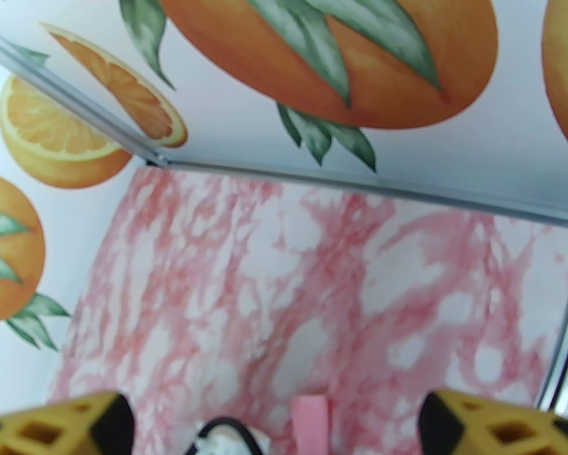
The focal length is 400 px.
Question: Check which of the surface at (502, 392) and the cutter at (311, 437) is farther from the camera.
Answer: The cutter at (311, 437)

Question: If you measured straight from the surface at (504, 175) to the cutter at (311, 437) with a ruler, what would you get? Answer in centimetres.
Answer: Around 29.7 centimetres

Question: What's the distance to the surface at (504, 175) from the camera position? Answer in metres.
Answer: Around 0.316 metres

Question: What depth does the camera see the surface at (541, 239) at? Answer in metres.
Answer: Around 0.276 metres

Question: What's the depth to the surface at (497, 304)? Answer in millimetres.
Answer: Around 279 millimetres

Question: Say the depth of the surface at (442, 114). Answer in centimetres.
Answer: Around 28.9 centimetres

